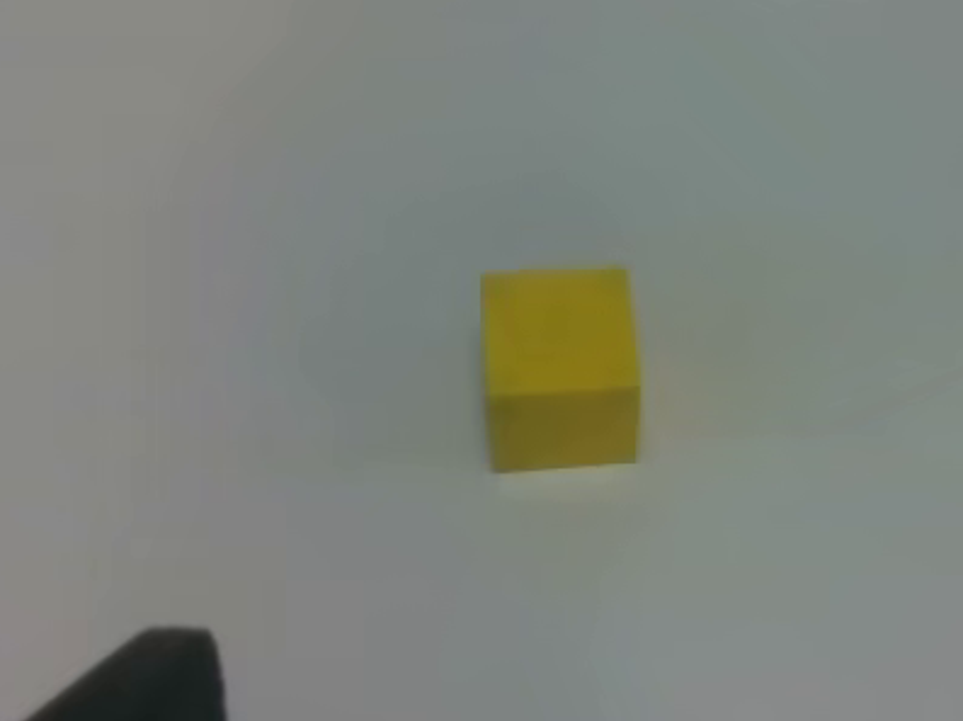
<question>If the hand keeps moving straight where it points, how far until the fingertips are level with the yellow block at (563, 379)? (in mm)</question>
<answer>Around 238 mm</answer>
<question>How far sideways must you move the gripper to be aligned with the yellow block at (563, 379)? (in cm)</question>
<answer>3.4 cm left</answer>
